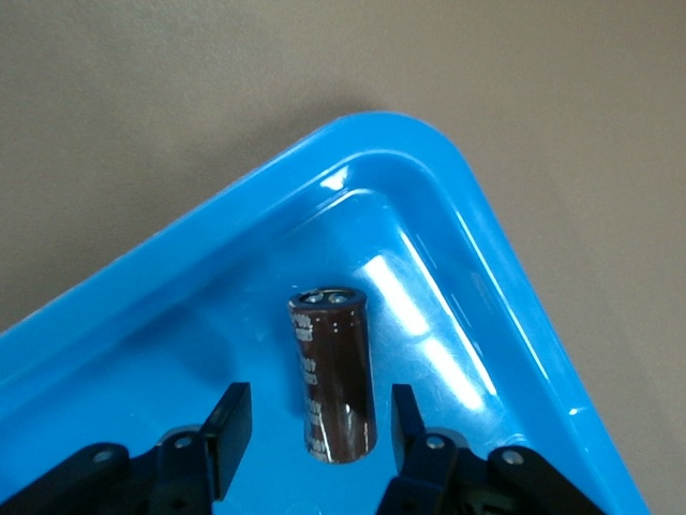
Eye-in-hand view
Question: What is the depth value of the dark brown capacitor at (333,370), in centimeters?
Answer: 14.7

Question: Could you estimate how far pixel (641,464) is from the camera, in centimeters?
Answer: 21.3

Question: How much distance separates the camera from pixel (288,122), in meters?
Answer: 0.158

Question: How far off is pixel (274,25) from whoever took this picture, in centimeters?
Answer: 15.1

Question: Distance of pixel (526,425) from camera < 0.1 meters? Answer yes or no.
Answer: No

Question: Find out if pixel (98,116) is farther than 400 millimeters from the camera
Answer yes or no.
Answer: No

